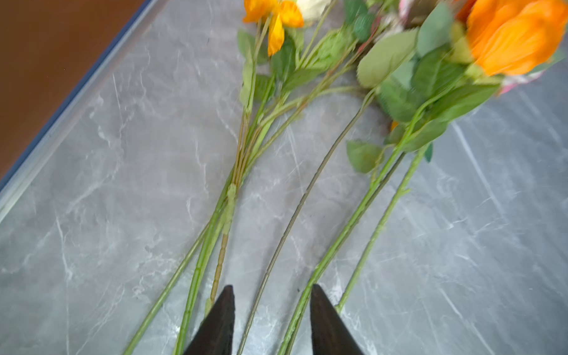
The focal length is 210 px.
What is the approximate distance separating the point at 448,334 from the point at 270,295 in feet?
0.609

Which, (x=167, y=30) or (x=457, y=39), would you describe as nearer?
(x=457, y=39)

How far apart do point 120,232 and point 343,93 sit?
0.972 ft

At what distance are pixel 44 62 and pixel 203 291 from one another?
0.302m

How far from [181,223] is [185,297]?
68 mm

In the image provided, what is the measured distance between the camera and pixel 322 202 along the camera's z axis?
240mm

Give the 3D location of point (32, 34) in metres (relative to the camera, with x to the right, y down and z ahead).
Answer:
(-0.268, -0.142, 0.208)

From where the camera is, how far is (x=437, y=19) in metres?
0.211

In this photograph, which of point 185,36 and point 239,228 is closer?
point 239,228

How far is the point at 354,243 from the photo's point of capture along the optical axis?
0.766 ft

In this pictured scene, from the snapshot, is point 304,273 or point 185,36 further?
point 185,36

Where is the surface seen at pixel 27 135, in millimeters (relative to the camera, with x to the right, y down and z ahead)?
(-309, -47, 236)

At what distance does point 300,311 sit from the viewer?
0.693 ft

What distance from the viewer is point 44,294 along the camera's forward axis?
18.9 cm

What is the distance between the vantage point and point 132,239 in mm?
208

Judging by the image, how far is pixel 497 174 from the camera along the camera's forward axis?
0.897 feet

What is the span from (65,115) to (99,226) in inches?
6.06

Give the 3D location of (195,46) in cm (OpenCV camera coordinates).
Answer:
(-11.5, -15.9, 26.7)

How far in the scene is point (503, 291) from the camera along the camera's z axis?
24.1 cm

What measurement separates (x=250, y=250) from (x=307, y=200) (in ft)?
0.259

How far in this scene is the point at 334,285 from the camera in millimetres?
222
